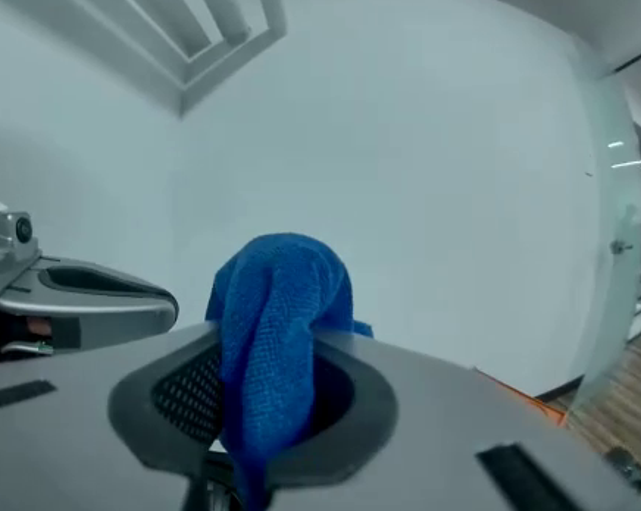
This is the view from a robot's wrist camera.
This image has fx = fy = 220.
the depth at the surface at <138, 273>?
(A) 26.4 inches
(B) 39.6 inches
(A) 26.4 inches
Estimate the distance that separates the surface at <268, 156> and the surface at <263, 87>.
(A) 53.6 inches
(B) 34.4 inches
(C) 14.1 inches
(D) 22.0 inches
(C) 14.1 inches
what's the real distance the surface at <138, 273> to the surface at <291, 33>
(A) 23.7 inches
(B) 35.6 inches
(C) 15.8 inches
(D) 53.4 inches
(D) 53.4 inches
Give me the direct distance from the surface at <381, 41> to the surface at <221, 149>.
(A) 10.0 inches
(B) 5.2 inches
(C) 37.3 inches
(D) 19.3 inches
(C) 37.3 inches
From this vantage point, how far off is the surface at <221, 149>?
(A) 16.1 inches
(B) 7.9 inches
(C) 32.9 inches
(C) 32.9 inches
